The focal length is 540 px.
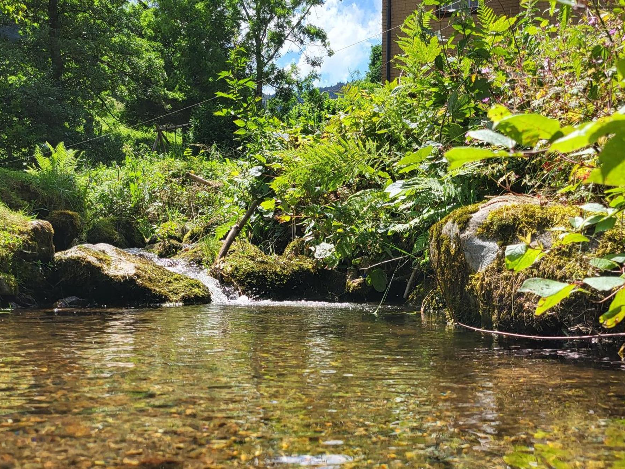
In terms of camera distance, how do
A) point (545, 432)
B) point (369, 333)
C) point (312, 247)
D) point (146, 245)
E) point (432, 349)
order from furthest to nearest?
point (146, 245)
point (312, 247)
point (369, 333)
point (432, 349)
point (545, 432)

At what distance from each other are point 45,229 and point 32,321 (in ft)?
7.87

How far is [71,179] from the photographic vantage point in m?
9.42

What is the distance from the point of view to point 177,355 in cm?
275

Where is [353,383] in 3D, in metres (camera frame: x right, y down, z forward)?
(0.16, 0.60, 2.17)

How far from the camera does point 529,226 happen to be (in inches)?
127

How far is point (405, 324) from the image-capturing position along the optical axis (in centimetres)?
405

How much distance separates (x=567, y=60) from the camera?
3.60 meters

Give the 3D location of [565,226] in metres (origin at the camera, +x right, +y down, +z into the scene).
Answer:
(1.37, -0.05, 2.96)

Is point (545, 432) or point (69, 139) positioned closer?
point (545, 432)

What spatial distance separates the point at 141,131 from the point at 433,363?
32525mm

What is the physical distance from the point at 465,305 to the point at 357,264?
1.74 meters

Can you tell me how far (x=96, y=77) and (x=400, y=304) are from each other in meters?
18.1

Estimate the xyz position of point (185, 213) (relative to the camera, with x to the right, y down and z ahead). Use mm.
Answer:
(-2264, -371, 9594)

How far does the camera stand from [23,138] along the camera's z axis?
56.3 feet

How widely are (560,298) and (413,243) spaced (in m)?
3.81

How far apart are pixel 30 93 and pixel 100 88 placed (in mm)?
3328

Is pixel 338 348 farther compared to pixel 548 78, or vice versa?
pixel 548 78

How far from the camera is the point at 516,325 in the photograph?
321cm

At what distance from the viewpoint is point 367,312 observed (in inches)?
194

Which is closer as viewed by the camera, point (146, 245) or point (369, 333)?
point (369, 333)

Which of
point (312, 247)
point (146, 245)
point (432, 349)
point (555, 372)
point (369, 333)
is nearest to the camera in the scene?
point (555, 372)

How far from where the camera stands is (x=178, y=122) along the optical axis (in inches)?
1179
